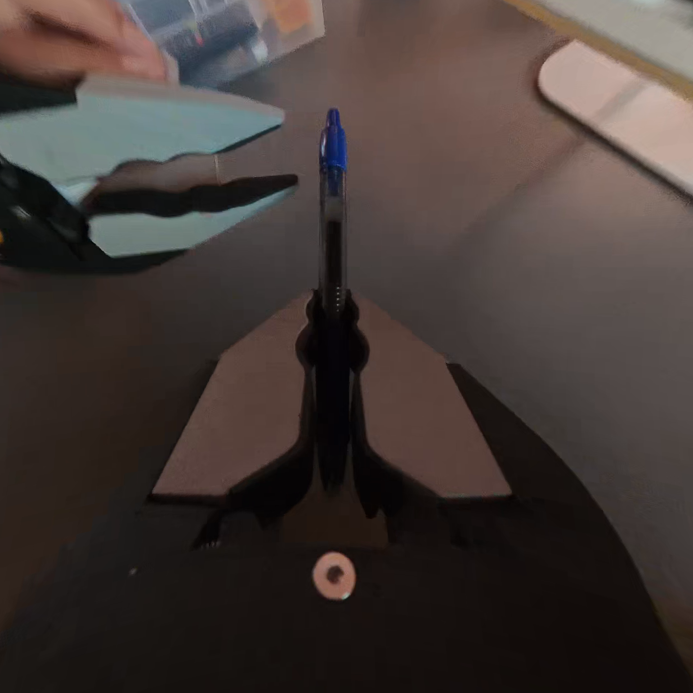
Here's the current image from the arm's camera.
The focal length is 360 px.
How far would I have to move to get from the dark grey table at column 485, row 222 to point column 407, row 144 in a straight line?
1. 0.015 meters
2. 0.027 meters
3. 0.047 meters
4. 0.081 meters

4.

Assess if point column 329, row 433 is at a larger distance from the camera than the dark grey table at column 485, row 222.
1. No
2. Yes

1.

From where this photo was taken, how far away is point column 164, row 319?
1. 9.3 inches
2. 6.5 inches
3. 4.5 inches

1.

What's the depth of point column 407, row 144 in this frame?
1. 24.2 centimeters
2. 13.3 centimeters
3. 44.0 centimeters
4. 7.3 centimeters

1.

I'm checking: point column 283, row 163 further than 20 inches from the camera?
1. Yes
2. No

2.

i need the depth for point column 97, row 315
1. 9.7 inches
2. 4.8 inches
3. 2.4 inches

1.

